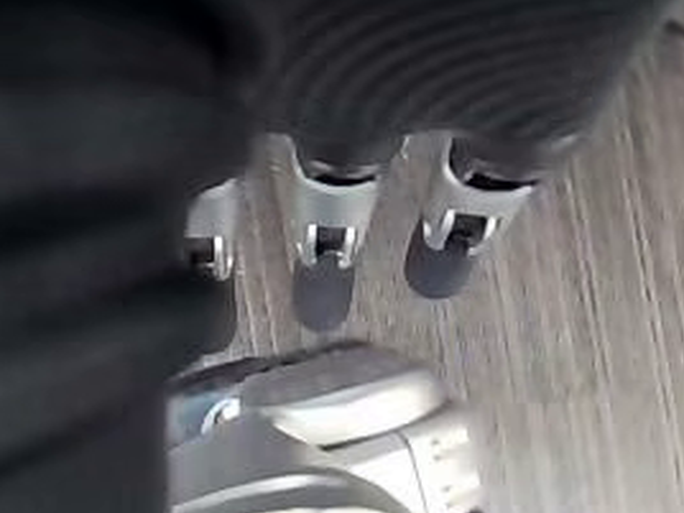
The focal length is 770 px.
1. Does the gap between the lens and pixel (228, 151) exceed 2 inches? Answer in JSON.
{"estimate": true}
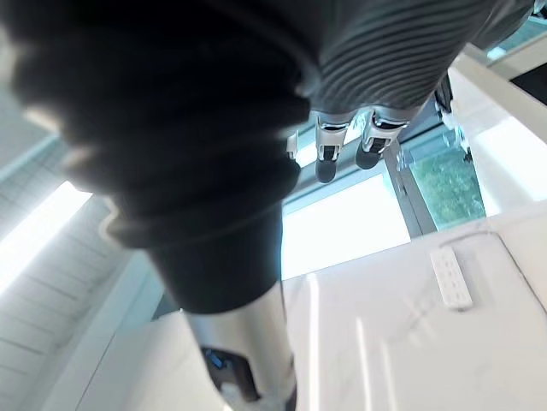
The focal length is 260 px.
2. Does the gap between the lens and pixel (272, 350) exceed 1.9 inches? Answer in JSON.
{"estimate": true}
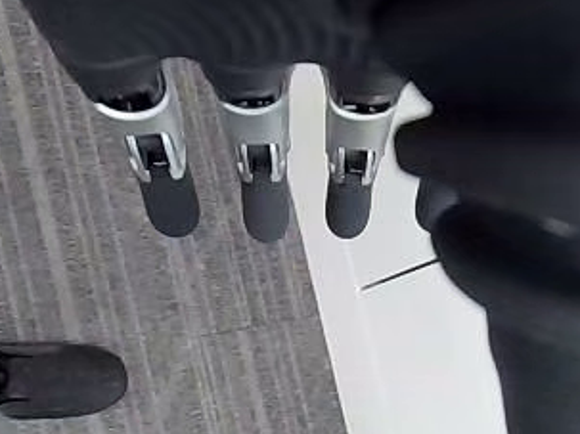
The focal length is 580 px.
3. Does the gap between the lens and pixel (538, 398) exceed 1 inch? Answer in JSON.
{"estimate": true}
